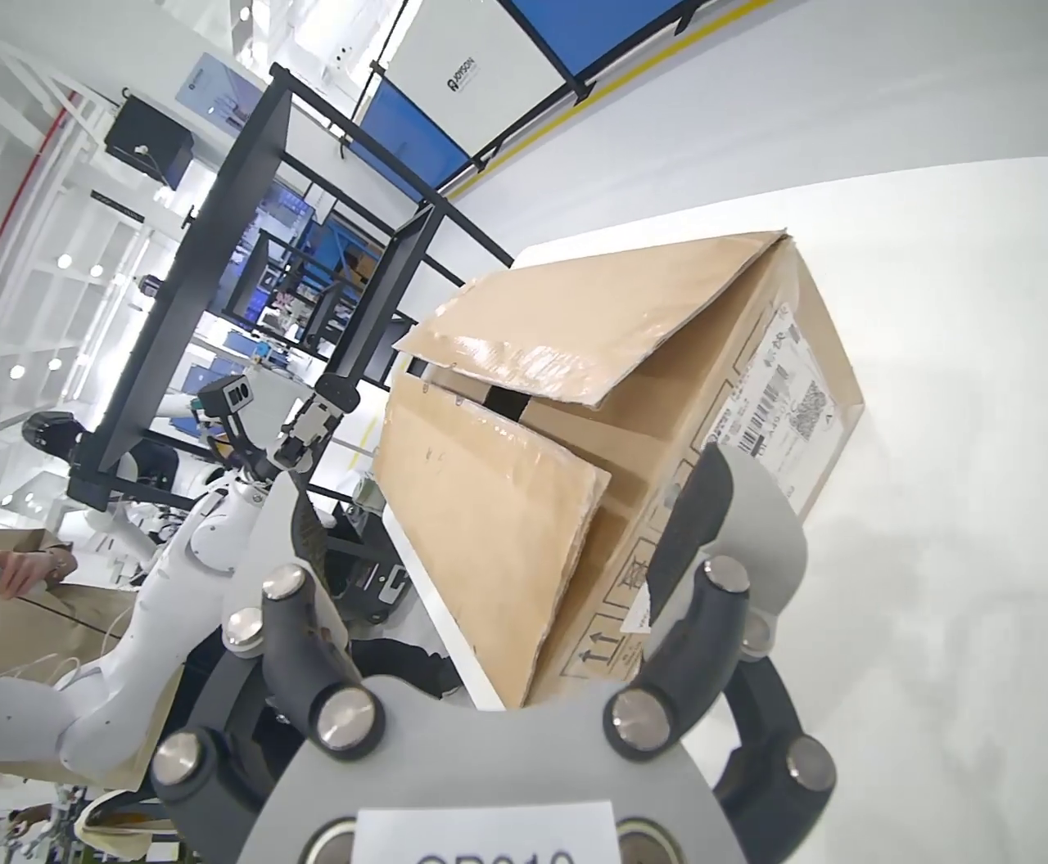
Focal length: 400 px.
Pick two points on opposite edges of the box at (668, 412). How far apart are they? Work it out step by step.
Physical size ≈ 27.9 cm
Edge pixels: (418, 555), (831, 321)
Apparent size = √((831 - 418)² + (555 - 321)²) = 475 px
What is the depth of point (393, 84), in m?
2.727
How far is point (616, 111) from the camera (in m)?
2.050
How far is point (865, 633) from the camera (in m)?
0.211
